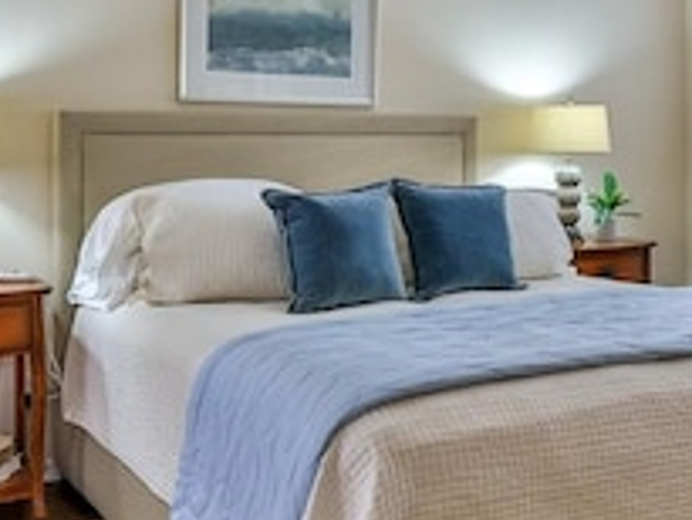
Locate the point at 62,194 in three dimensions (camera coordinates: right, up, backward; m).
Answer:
(-1.08, 0.26, -3.70)

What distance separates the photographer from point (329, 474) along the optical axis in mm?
2030

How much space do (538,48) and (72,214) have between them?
2558 millimetres

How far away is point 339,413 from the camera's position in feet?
6.80

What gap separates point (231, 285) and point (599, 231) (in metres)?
2.38

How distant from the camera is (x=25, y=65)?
3633 millimetres

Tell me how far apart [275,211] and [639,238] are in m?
2.78

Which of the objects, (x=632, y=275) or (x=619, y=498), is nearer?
(x=619, y=498)

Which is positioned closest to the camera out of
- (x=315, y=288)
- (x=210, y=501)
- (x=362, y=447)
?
(x=362, y=447)

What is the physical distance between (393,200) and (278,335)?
3.96ft

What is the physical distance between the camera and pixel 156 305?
10.6ft

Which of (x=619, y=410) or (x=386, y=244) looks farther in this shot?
(x=386, y=244)

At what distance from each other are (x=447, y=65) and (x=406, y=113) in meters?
0.36

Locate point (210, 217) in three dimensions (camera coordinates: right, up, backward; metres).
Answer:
(-0.47, 0.15, -3.37)

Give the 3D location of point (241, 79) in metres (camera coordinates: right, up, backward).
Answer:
(-0.45, 0.77, -4.10)

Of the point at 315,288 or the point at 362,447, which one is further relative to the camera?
the point at 315,288

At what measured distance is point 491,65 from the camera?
4.85 metres

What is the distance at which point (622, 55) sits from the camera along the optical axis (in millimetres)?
5315

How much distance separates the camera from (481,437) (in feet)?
6.83

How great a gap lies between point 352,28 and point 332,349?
228 centimetres

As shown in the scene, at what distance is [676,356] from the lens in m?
2.51

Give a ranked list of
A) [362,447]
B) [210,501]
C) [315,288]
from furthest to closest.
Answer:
1. [315,288]
2. [210,501]
3. [362,447]

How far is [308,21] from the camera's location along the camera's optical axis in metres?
4.22
